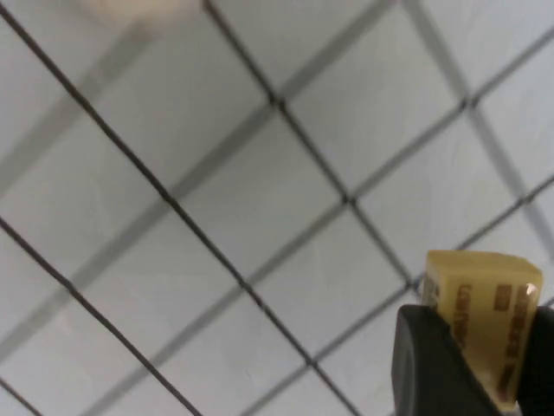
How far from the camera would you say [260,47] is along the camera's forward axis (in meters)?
0.191

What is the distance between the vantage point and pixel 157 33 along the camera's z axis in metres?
0.182

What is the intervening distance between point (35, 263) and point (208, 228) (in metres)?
0.065

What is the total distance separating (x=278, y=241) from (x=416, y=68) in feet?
0.277

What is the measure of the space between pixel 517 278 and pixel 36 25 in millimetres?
165

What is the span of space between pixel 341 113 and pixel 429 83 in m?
0.036

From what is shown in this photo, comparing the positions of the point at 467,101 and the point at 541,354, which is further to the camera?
the point at 467,101

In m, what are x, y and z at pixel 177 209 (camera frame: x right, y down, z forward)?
(-0.037, -0.004, 0.200)

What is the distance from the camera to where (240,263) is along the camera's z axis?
0.208m

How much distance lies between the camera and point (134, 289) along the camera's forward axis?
202 mm

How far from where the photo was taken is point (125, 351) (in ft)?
0.687

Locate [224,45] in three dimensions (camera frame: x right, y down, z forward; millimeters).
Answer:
(-17, -62, 186)

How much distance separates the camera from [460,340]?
0.108 meters

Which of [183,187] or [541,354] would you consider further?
[183,187]

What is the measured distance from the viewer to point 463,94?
20.6cm

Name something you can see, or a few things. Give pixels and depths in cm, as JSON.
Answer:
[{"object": "eraser", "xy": [482, 316], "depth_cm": 10.7}]

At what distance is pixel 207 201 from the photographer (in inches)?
7.90
